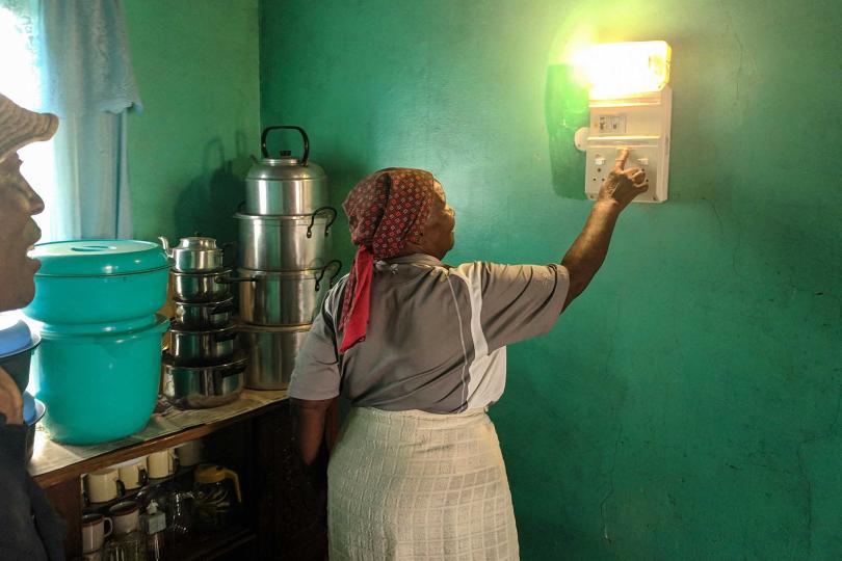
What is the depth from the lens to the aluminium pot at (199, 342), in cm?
200.2
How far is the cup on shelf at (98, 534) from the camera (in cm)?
183.2
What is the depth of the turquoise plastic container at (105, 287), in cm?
164.6
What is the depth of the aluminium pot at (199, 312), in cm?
200.6
